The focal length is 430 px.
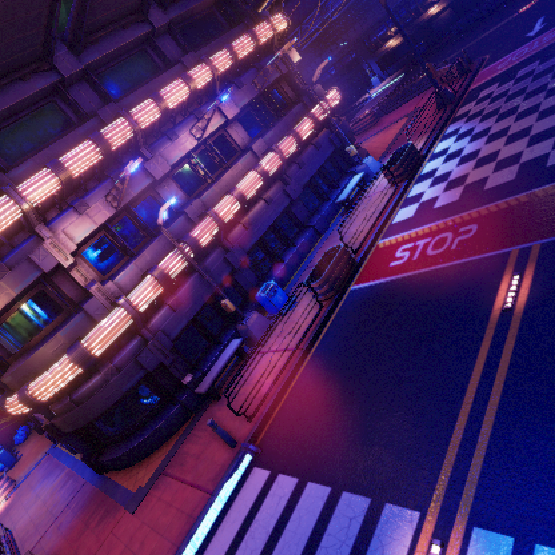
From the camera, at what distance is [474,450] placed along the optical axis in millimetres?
7543

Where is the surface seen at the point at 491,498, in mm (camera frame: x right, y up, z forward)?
(3231, -3361, 6755)

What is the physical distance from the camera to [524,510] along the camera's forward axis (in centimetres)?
634

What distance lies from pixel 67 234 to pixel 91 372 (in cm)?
475

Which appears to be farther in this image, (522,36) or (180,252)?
(522,36)

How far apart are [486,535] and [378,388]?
4.09 meters

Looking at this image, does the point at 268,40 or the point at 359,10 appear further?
the point at 359,10

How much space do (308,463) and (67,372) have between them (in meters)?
8.05

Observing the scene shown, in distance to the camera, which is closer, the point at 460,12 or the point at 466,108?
the point at 466,108

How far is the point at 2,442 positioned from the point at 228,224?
86.8ft

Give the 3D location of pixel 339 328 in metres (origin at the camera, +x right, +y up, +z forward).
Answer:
(1.90, -1.61, 13.59)

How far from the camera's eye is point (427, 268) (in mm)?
12966

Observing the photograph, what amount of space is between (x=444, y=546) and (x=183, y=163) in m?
15.6

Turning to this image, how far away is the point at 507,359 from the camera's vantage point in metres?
8.57

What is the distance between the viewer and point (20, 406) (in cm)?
1362

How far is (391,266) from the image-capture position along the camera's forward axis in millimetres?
14542

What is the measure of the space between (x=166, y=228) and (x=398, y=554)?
12798mm

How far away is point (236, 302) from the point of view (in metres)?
18.2

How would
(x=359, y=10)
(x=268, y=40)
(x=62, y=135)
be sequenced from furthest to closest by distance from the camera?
1. (x=359, y=10)
2. (x=268, y=40)
3. (x=62, y=135)

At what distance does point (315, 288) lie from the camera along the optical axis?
15.1 m

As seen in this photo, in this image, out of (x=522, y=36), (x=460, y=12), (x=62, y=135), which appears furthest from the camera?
(x=460, y=12)

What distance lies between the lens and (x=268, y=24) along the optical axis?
20723 millimetres

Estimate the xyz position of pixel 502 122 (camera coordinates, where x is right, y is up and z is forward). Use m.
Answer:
(8.98, 6.27, 17.84)
